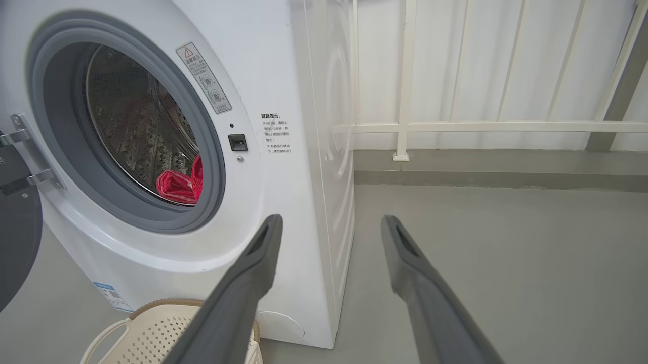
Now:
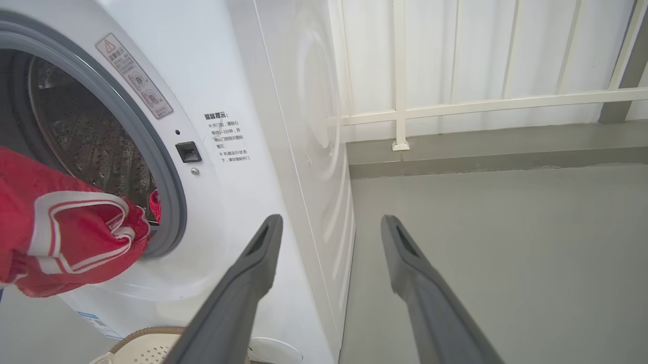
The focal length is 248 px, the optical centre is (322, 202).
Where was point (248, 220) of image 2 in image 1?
[279, 202]
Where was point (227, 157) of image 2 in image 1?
[272, 149]
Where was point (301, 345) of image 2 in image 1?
[305, 321]
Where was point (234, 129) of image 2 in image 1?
[282, 127]
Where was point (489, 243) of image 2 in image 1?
[475, 251]
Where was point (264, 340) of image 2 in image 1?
[272, 315]
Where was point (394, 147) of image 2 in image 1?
[394, 158]
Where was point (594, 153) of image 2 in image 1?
[577, 178]
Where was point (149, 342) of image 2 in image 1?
[164, 312]
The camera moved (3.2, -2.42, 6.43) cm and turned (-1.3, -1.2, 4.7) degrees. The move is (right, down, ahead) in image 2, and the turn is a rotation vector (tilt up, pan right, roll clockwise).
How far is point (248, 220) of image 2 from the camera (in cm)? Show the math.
Match in image 1: (279, 202)
Lens distortion: small
With the camera's turn undone = (279, 202) rotated by (1.3, 1.2, -4.7) degrees = (284, 200)
Shift in x = 284 - 248 = 36 px
Pixels from centre = 284 - 322 = -38 px
Depth = (focal length × move right - pixels from centre × move ahead) / shift = (248 × 3.2 - (-38) × 6.43) / 36 = (793.6 - (-244.34)) / 36 = 1037.94 / 36 = 28.8 cm
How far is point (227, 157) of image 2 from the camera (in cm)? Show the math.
Match in image 1: (272, 149)
Lens distortion: small
With the camera's turn undone = (272, 149) rotated by (1.3, 1.2, -4.7) degrees = (273, 147)
Shift in x = 273 - 227 = 46 px
Pixels from centre = 273 - 322 = -49 px
Depth = (focal length × move right - pixels from centre × move ahead) / shift = (248 × 3.2 - (-49) × 6.43) / 46 = (793.6 - (-315.07)) / 46 = 1108.67 / 46 = 24.1 cm
